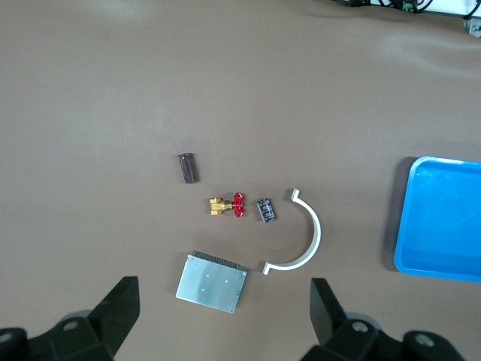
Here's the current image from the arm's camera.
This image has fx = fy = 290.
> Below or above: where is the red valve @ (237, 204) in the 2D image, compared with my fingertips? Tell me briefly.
In the 2D image, the red valve @ (237, 204) is above the fingertips.
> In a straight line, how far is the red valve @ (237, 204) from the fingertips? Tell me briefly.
The Euclidean distance from the gripper fingertips to the red valve @ (237, 204) is 43.6 centimetres.
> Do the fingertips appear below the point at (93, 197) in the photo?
Yes.
